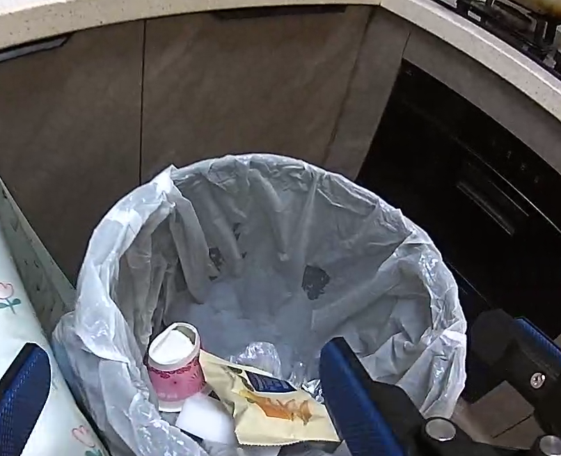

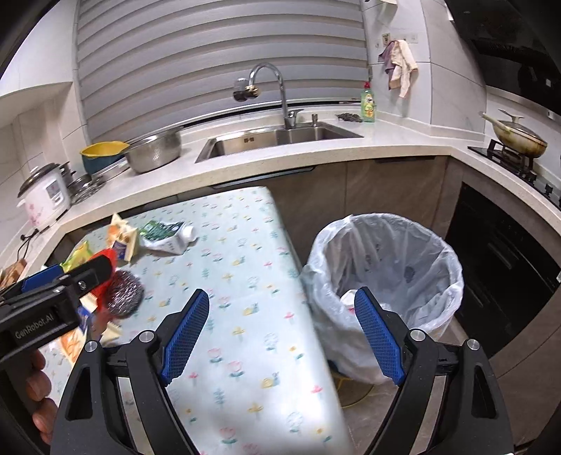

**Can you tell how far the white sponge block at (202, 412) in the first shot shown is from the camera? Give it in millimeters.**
371 millimeters.

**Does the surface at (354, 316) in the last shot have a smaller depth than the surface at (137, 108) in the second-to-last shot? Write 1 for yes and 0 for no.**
1

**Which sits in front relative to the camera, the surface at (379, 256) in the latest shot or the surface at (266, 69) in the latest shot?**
The surface at (379, 256) in the latest shot.

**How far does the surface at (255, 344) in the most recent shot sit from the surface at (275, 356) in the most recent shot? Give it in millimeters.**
27 millimeters.

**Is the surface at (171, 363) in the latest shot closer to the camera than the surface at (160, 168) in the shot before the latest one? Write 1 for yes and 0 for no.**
1

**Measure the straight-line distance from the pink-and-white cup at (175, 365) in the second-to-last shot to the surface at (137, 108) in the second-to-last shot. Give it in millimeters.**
363 millimeters.

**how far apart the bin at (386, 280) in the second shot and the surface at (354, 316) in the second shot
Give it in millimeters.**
280 millimeters.

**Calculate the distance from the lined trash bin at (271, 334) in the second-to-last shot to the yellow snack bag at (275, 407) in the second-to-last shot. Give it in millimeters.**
136 millimeters.

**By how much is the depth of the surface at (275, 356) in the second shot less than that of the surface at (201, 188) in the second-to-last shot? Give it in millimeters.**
102 millimeters.

